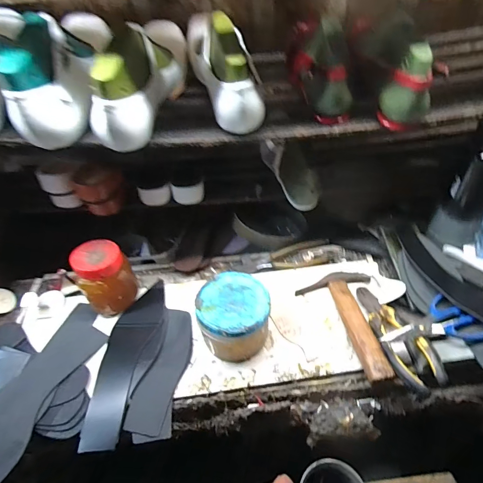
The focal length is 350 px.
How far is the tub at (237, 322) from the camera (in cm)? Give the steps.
Edges: (232, 271), (232, 362)
True size ≈ 13.7 cm
Size in the image = 362 - 271 = 91 px
Depth = focal length × true size / size in the image = 350 × 13.7 / 91 = 52.7 cm
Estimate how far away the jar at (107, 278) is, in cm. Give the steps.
Edges: (81, 243), (126, 309)
True size ≈ 12.9 cm
Size in the image = √((126 - 81)² + (309 - 243)²) = 80 px
Depth = focal length × true size / size in the image = 350 × 12.9 / 80 = 56.4 cm
